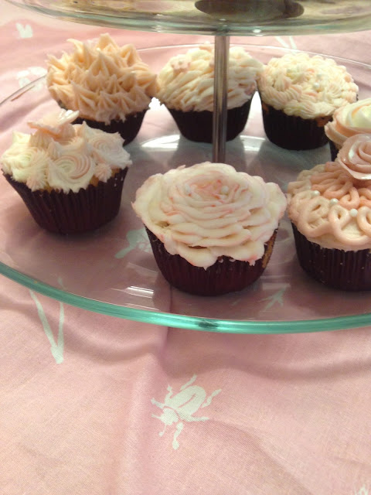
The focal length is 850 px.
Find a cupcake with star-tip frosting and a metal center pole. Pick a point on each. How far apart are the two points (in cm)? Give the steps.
Cupcake with star-tip frosting: at (103, 85), depth ~ 54.3 cm
Metal center pole: at (220, 97), depth ~ 52.2 cm
Gap in the image plane ~ 7.5 cm
Depth gap = 54.3 - 52.2 = 2.1 cm
Straight-line distance = sqrt(gap in the image plane**2 + depth gap**2) = sqrt(7.5**2 + 2.1**2) = 7.8 cm
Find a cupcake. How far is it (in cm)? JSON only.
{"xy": [210, 225], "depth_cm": 42.8}
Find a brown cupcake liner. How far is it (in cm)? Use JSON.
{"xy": [208, 276], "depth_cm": 43.6}
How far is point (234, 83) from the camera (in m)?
0.560
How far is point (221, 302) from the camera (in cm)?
44.3
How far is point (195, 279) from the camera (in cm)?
44.0
